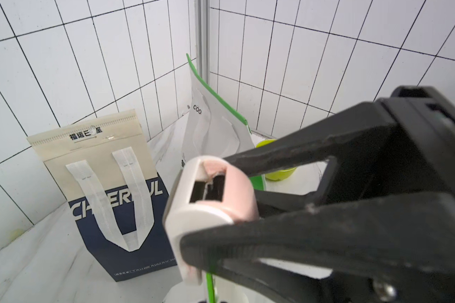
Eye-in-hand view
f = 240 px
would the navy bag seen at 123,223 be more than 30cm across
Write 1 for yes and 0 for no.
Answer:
0
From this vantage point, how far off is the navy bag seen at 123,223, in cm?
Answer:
Estimated at 32.8cm.
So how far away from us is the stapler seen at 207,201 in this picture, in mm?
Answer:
87mm.
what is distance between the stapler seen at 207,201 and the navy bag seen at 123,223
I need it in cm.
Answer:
approx 27.3cm
